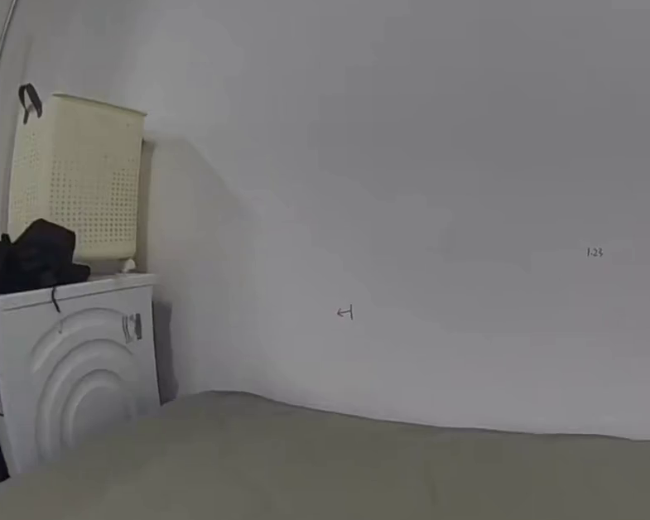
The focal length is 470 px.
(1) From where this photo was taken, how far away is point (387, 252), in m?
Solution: 1.225 m
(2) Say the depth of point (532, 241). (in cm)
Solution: 107.2 cm
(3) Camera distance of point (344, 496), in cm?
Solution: 76.2 cm
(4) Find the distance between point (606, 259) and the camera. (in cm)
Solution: 99.5 cm
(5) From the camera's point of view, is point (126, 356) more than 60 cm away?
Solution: Yes
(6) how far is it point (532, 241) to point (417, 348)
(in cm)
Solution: 40.3 cm
